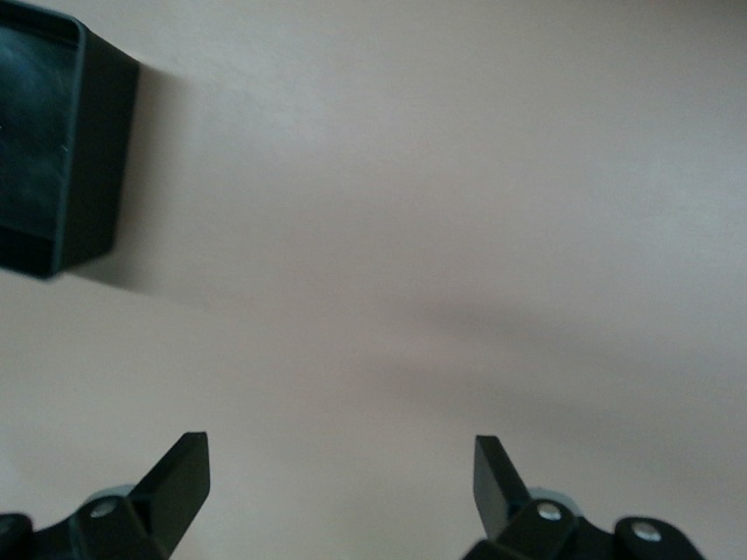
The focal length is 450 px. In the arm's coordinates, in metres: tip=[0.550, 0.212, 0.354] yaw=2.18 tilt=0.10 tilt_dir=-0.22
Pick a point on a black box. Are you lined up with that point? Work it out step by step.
Black box: pixel (78, 154)
Going straight down, the gripper lands at: (386, 277)
Error right in the picture ≈ -0.283 m
Error up in the picture ≈ 0.132 m
Picture right, in the arm's axes = (cos(yaw), sin(yaw)) = (cos(2.18), sin(2.18)) = (-0.572, 0.820)
Picture up, in the arm's axes = (-sin(yaw), cos(yaw)) = (-0.820, -0.572)
Move = error right * picture right + error up * picture up = -0.283 * (-0.572, 0.820) + 0.132 * (-0.820, -0.572) = (0.054, -0.308) m
New position = tip + move = (0.550, 0.212) + (0.054, -0.308) = (0.604, -0.096) m
Distance to move = sqrt(0.054^2 + (-0.308)^2) = 0.313 m
Lined up (within 0.02 m)? 0.313 >= 0.02, so no
